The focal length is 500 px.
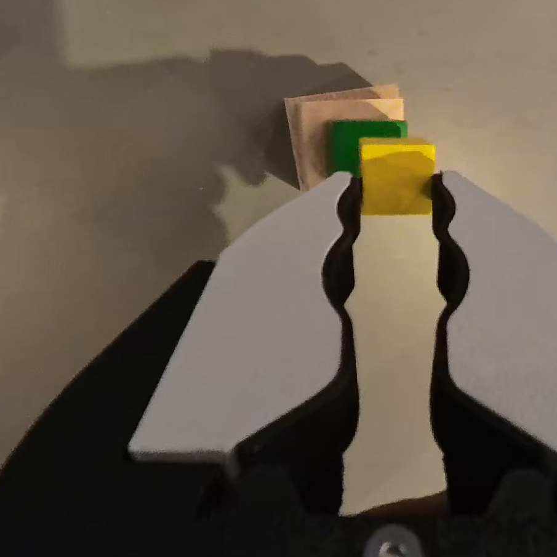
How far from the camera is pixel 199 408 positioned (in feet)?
0.245

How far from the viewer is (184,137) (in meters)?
0.269

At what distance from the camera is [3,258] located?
0.291m

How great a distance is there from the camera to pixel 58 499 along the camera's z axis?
0.226 ft

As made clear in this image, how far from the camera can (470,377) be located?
70 mm

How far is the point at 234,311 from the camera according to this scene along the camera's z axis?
88 millimetres

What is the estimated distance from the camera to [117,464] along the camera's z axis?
7.1 centimetres

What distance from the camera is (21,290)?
0.975 ft

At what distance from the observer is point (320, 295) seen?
88 millimetres
